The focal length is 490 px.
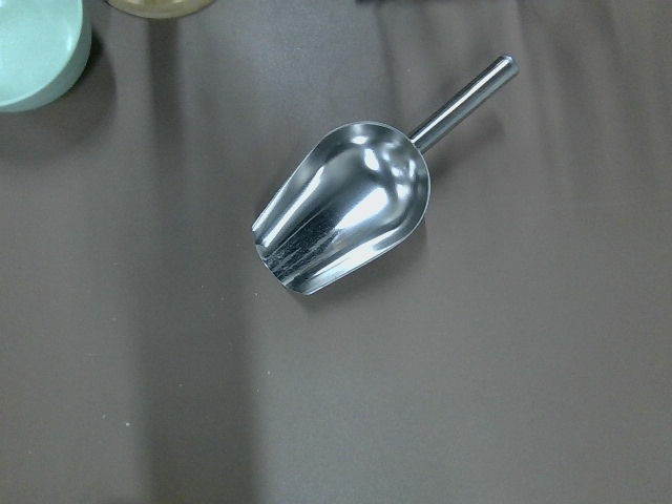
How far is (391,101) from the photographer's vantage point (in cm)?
40.1

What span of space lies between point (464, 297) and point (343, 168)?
0.141 meters

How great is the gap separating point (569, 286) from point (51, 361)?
41.6 cm

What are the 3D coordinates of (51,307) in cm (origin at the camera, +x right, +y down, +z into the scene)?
(-22.7, 4.5, 38.5)

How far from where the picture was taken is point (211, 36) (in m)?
0.403

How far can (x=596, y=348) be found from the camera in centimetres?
38.8

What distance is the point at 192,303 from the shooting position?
0.387 m

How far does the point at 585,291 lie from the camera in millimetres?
391

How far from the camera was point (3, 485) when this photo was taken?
0.375 m

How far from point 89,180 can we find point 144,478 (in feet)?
0.787

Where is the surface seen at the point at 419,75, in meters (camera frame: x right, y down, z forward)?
(0.068, -0.145, 0.403)

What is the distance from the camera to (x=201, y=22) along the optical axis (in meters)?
0.404

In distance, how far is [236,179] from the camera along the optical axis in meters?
0.394

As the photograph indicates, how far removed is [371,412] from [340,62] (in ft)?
0.935

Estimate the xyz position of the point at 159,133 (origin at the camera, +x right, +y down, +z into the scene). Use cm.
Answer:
(-14.5, -9.5, 39.6)

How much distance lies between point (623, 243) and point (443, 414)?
0.201m

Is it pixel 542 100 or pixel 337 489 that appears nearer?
pixel 337 489

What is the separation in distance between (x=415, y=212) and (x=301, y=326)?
0.126 metres

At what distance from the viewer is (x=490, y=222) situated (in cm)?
39.4
